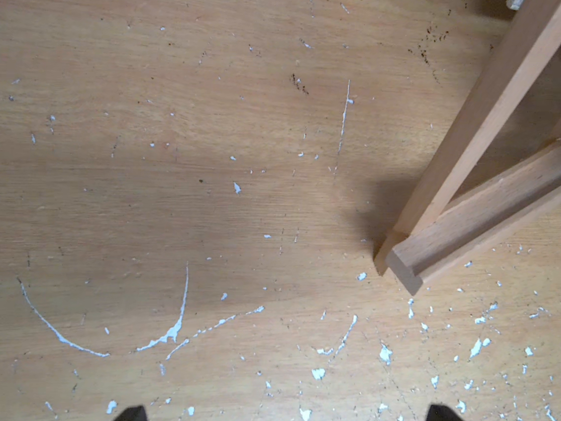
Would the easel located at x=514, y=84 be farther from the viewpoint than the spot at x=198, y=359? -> no
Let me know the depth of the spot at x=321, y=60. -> roughly 27.6 cm
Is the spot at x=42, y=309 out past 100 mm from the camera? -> yes
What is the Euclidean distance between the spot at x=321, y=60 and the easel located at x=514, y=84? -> roughly 16.0 cm
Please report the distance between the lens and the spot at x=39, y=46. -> roughly 23.3 cm
